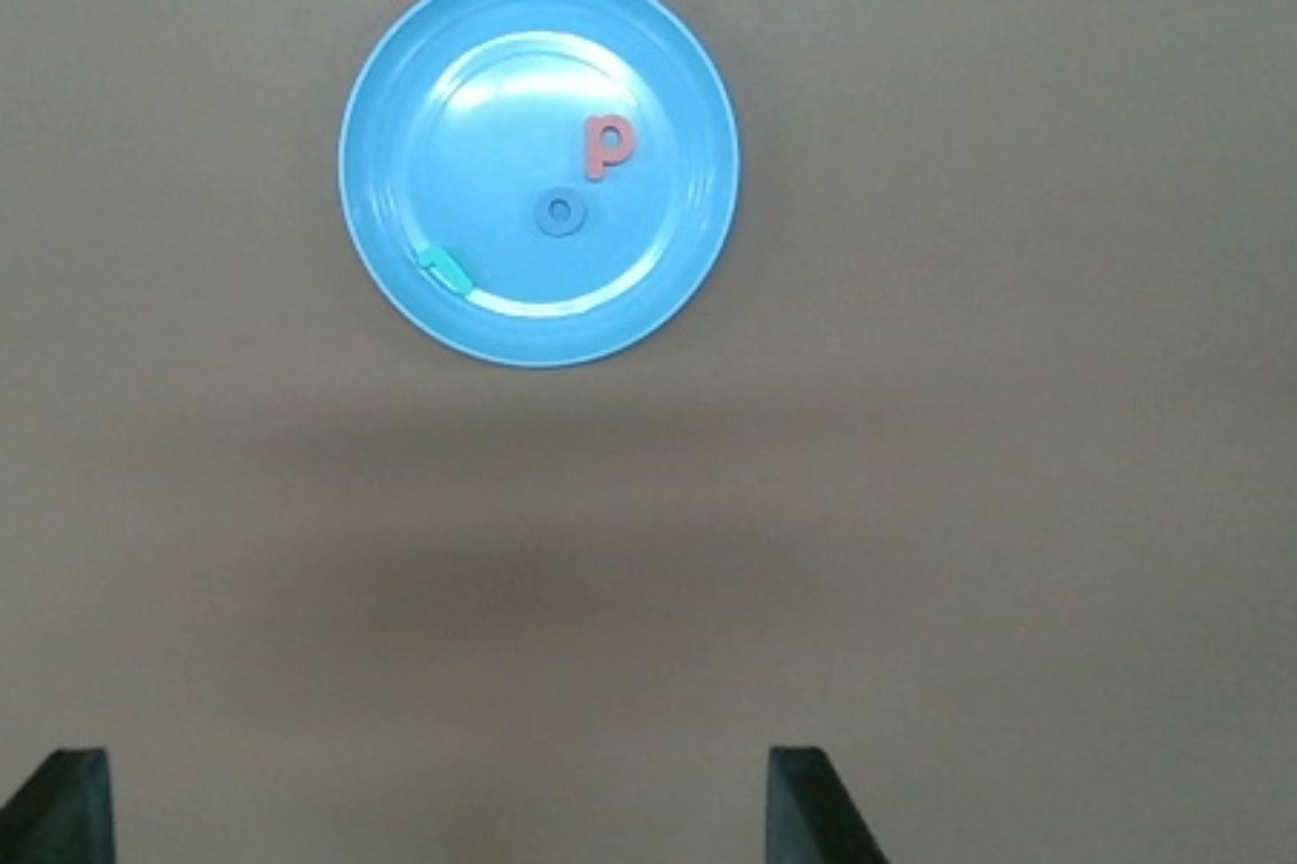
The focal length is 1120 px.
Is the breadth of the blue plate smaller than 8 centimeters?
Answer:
no
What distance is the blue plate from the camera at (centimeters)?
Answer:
approximately 56.3 centimeters
